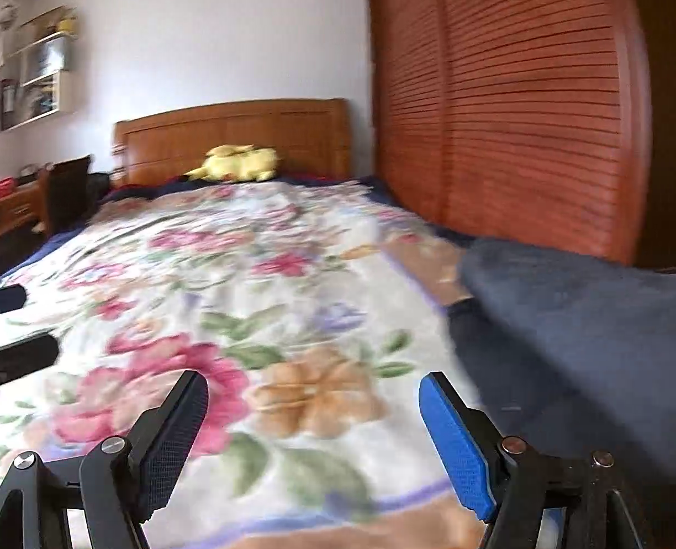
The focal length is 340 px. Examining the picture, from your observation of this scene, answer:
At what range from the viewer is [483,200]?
0.84 m

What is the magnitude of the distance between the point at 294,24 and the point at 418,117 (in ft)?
4.12

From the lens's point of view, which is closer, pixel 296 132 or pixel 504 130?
pixel 504 130

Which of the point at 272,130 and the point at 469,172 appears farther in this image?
the point at 272,130

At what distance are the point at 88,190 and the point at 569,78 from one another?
2.07 m

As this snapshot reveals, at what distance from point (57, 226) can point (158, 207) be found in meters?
0.53

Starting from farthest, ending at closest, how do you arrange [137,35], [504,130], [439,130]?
1. [137,35]
2. [439,130]
3. [504,130]

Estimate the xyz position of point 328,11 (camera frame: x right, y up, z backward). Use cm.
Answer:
(-3.2, 167.3, -176.5)

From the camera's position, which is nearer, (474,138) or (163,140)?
(474,138)

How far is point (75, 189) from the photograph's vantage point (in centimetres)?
137.2

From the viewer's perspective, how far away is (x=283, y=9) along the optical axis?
1.71 meters

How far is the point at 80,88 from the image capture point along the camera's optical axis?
1.60 m

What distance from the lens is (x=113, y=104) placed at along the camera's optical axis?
5.643 feet

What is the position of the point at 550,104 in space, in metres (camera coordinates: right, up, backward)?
(0.419, 0.334, -0.533)

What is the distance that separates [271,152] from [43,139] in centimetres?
171.0

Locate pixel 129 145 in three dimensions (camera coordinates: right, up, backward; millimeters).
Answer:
(-1269, 811, -1775)

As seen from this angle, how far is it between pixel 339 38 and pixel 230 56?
687 mm

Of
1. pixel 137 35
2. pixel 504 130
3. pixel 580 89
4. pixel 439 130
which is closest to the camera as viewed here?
pixel 580 89

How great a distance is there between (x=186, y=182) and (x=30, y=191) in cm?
103.8

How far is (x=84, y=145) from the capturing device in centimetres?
177.3

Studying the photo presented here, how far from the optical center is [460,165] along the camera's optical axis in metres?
0.95

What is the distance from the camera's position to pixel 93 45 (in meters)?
1.50

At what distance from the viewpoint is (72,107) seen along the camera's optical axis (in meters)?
1.63
